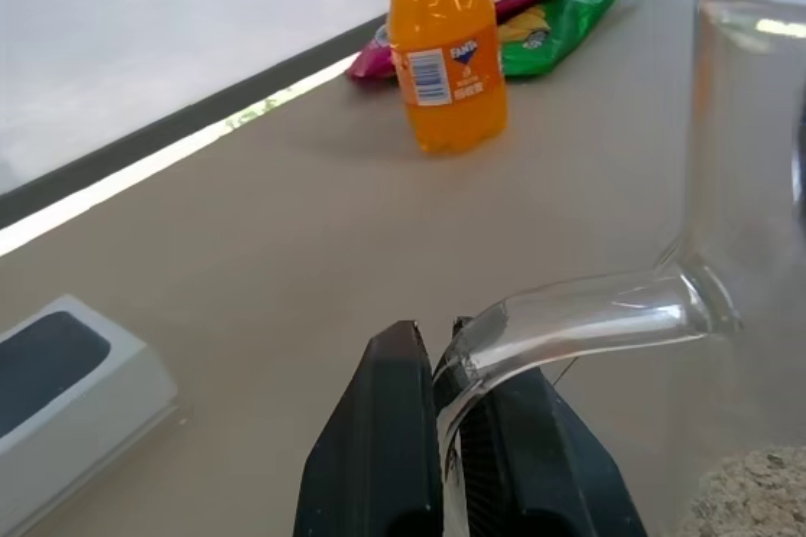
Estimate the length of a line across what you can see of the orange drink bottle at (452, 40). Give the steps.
True size ≈ 6.5 cm
Opposite edges: (392, 51), (497, 33)
Apparent size = √((497 - 392)² + (51 - 33)²) = 107 px
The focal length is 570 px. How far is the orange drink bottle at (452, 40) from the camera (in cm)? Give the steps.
Depth = focal length · true size / apparent size = 570 · 6.5 / 107 = 34.6 cm
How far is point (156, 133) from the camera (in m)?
0.658
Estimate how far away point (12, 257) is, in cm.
42.6
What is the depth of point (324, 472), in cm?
6.6
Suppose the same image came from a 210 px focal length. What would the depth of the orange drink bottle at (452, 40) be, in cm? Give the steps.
Depth = focal length · true size / apparent size = 210 · 6.5 / 107 = 12.8 cm
